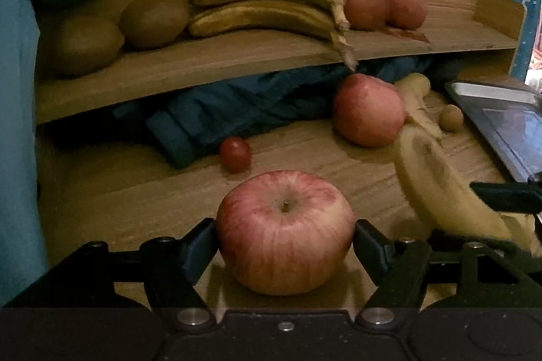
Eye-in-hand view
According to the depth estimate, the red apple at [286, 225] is 5.1 inches from the camera.
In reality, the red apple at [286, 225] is 2.5 inches wide.
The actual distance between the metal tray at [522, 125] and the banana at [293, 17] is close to 12.4 inches.
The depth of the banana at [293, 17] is 11.2 inches.
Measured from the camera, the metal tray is 12.6 inches away.
